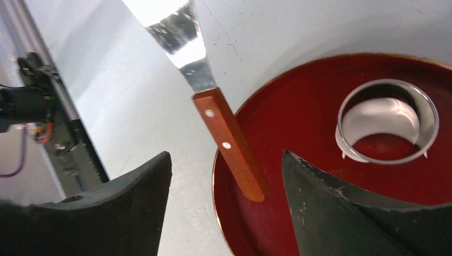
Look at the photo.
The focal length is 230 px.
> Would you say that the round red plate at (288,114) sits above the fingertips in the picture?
yes
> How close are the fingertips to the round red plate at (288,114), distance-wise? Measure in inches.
5 in
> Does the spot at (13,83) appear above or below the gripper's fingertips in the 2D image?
above
